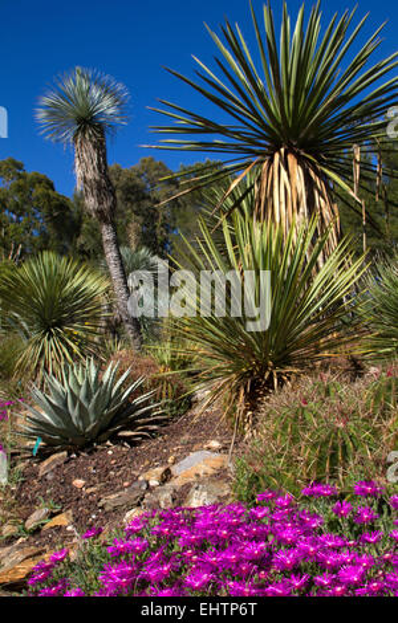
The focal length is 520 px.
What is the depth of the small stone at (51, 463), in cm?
510.5
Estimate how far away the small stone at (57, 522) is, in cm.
393.8
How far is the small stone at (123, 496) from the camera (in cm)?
411.7
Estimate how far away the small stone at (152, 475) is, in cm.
442.2
